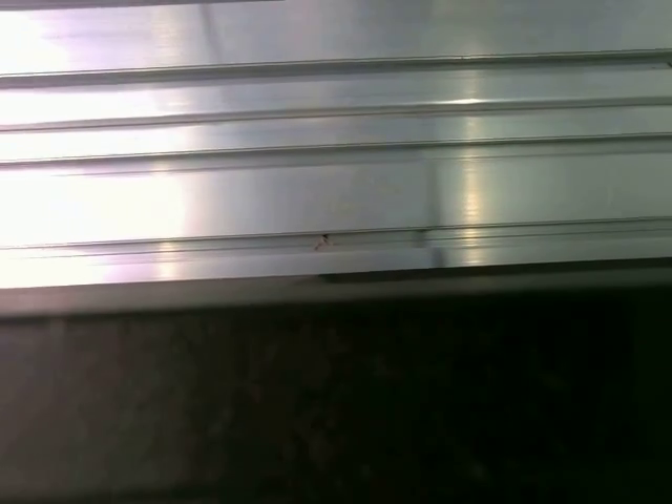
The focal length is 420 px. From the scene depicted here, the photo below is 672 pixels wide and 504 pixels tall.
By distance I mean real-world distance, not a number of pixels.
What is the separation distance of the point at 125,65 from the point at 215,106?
4.5 cm

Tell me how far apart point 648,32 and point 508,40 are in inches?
2.58

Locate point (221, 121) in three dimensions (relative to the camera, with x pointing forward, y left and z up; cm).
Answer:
(19.2, 5.3, 6.3)

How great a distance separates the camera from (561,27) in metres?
0.191

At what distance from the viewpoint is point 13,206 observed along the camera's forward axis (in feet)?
0.628

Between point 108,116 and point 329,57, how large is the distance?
105 millimetres

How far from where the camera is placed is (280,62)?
0.620 feet

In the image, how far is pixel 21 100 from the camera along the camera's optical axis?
0.619 ft

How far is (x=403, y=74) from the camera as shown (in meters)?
0.191

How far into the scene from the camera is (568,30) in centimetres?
19.1

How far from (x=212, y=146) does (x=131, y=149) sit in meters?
0.038

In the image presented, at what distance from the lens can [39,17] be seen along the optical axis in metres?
0.189

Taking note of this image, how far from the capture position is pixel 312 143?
0.629 ft

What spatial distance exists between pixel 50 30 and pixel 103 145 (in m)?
0.057

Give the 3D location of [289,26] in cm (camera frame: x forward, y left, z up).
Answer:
(18.9, 2.2, 10.5)

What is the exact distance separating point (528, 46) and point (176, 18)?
6.41 inches

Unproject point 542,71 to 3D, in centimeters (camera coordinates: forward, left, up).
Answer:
(19.2, -9.6, 8.6)

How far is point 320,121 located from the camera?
0.631 feet
